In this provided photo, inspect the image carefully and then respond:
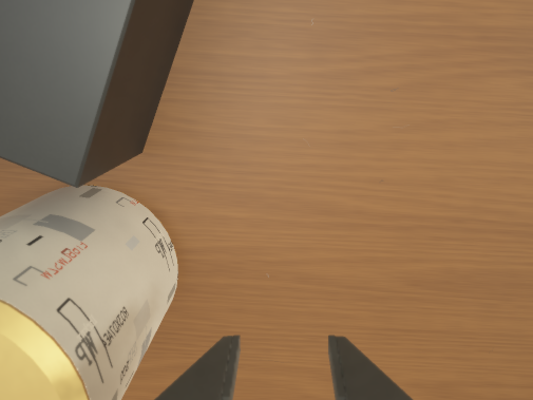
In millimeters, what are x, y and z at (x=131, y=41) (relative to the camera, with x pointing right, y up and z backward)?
(-38, 45, -147)

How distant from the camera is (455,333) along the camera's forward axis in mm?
231

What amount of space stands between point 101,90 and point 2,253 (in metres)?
0.051

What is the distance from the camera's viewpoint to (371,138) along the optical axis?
0.211 metres

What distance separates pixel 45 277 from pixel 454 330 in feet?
0.587

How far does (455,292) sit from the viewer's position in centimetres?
22.6

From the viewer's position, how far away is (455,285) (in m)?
0.225

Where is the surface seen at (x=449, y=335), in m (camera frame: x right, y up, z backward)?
(0.086, -0.064, -0.231)

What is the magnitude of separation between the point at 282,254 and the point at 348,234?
31 mm

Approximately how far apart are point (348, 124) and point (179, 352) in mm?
131

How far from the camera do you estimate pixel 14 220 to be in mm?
164

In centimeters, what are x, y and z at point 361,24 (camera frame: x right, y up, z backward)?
(3.8, 6.9, -20.0)

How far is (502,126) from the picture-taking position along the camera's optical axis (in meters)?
0.207

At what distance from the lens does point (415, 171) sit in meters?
0.213

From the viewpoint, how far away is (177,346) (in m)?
0.238

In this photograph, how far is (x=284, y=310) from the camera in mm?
232
